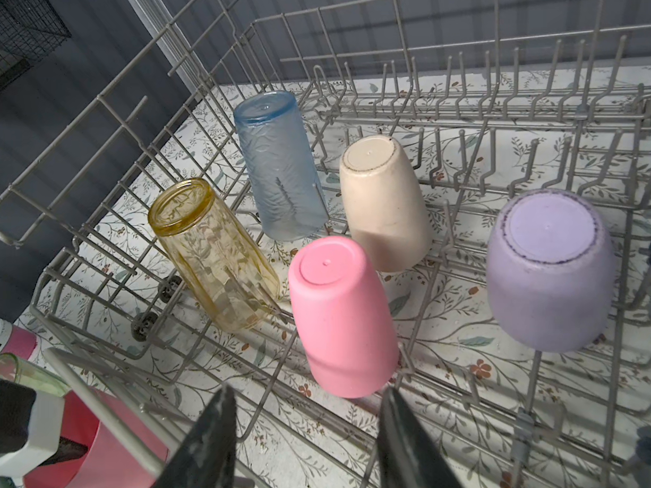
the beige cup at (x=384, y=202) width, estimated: 6.6 cm.
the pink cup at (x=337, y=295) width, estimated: 6.9 cm.
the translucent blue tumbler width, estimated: 6.9 cm.
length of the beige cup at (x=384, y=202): 12.1 cm.
